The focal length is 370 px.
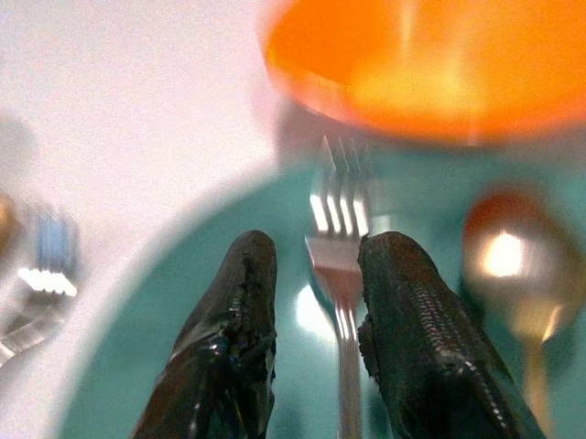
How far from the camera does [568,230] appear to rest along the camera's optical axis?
0.118 m

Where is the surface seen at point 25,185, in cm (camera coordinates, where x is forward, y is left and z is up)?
(20.5, 14.9, 1.8)

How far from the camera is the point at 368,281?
0.287 ft

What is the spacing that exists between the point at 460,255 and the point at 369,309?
66mm

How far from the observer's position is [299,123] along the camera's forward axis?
0.689 feet

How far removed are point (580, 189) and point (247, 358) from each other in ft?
0.430

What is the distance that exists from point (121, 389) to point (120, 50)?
0.864ft

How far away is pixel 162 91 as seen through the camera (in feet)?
0.805

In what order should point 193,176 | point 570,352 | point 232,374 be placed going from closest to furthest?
point 232,374
point 570,352
point 193,176

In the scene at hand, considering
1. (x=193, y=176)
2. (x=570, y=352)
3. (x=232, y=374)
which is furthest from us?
(x=193, y=176)

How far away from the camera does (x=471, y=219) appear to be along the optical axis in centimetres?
12.4

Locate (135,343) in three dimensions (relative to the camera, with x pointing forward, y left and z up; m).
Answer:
(0.123, 0.053, -0.043)

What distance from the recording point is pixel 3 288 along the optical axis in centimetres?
16.2

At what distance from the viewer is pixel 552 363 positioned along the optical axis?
0.371 ft

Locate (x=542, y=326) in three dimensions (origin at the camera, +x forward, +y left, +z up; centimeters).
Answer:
(10.8, -7.4, -3.2)

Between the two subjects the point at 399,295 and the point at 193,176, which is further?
the point at 193,176

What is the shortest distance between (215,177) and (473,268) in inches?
5.08

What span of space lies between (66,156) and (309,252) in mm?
167

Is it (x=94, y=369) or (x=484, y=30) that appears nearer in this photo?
(x=94, y=369)

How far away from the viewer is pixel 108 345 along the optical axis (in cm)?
12.0

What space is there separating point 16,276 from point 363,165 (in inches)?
6.36

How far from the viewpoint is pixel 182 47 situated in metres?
0.278
